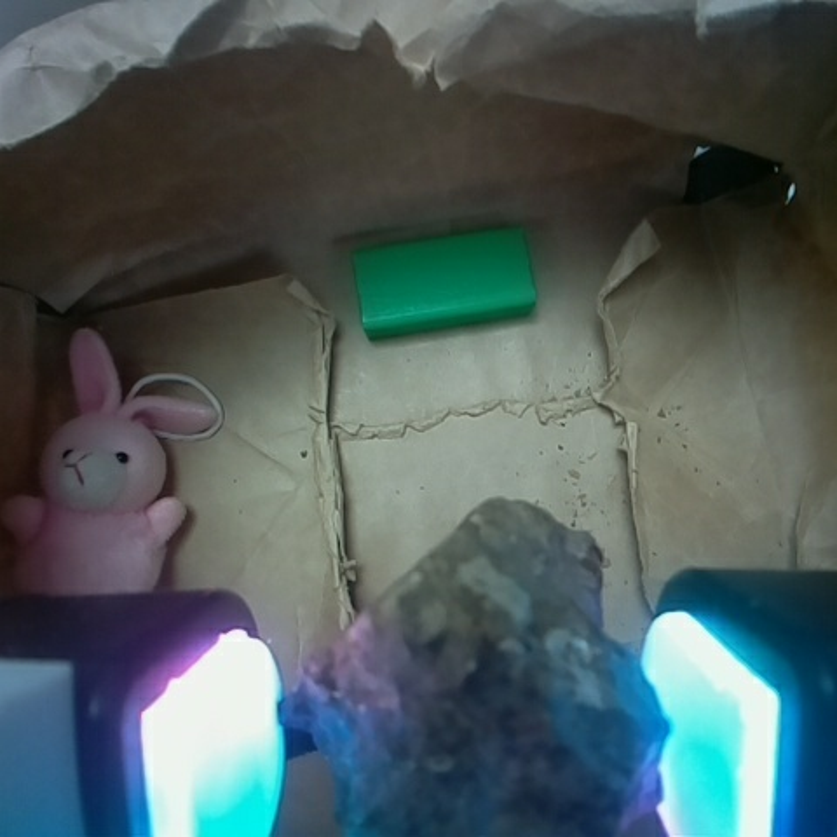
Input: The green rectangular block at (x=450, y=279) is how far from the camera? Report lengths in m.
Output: About 0.207m
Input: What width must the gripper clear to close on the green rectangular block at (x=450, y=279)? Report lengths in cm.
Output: About 3.2cm
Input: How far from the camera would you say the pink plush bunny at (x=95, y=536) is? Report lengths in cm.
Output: About 18.5cm
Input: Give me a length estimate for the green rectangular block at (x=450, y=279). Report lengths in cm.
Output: About 6.1cm
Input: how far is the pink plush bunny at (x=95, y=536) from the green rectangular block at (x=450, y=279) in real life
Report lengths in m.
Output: About 0.149m
